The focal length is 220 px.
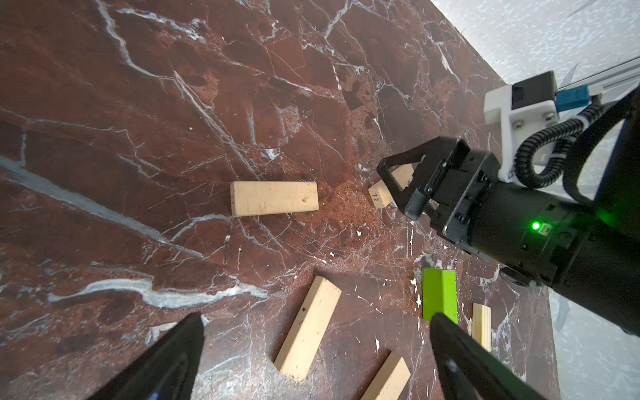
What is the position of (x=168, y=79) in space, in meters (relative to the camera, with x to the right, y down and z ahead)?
(-0.114, -0.085, 0.171)

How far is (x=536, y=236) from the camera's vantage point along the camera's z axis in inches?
5.59

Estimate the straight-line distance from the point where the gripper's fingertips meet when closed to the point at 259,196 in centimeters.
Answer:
11.3

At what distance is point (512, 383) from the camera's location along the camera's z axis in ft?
0.20

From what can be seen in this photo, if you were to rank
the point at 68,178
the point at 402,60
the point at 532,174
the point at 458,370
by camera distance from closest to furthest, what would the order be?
1. the point at 458,370
2. the point at 68,178
3. the point at 532,174
4. the point at 402,60

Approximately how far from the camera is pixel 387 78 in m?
0.32

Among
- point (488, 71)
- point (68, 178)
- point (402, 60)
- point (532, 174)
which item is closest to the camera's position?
point (68, 178)

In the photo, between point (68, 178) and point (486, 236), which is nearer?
point (68, 178)

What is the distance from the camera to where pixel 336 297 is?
209 millimetres

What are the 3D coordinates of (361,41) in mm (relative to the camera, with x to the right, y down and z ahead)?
(57, -194, 296)

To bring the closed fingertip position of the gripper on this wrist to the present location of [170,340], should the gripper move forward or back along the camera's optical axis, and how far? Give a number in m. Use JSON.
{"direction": "back", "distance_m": 0.017}

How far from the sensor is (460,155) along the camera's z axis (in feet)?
0.58

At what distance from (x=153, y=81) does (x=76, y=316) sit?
0.15 meters

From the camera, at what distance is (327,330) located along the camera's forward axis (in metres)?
0.22

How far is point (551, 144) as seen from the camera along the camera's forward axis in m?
0.16

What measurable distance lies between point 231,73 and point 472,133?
446 millimetres

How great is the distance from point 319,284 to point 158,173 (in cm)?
15.2

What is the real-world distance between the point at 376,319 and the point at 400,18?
409mm

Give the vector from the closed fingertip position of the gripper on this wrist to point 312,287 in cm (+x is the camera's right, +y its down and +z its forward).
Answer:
(-0.4, 2.5, 11.3)

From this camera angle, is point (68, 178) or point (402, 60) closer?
point (68, 178)

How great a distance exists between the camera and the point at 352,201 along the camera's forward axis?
0.25m

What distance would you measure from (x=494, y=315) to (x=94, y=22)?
1.980 ft

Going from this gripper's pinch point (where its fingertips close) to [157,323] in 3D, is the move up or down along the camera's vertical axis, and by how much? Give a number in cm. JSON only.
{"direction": "down", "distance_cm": 2.6}

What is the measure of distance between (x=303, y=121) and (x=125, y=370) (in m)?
0.21

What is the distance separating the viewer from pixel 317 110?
0.24 m

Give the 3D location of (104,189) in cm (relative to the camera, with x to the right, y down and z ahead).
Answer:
(-13.7, -0.6, 14.3)

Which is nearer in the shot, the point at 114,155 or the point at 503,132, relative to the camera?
the point at 114,155
